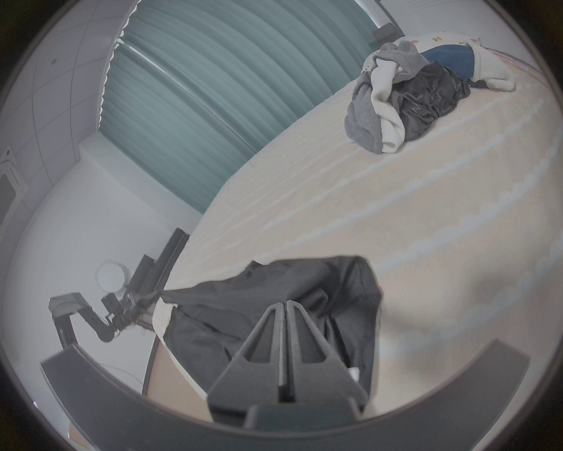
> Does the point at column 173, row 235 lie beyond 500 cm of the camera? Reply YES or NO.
NO.
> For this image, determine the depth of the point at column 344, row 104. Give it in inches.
19.8 in.
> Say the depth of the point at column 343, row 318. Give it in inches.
4.5 in.
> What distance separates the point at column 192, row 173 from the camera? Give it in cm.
191.5 cm.
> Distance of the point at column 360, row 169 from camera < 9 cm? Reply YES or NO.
NO.
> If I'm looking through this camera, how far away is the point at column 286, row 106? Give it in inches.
46.9 in.
